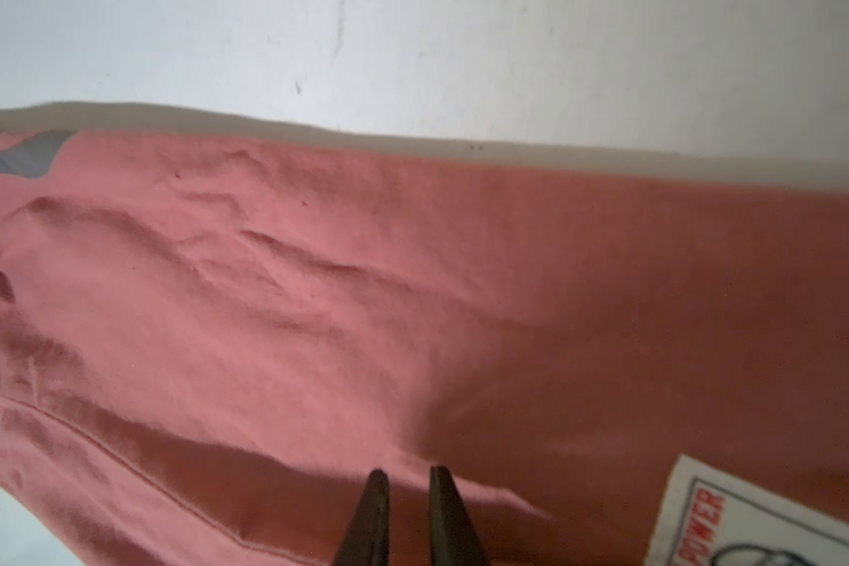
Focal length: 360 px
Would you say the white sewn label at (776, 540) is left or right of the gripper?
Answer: right
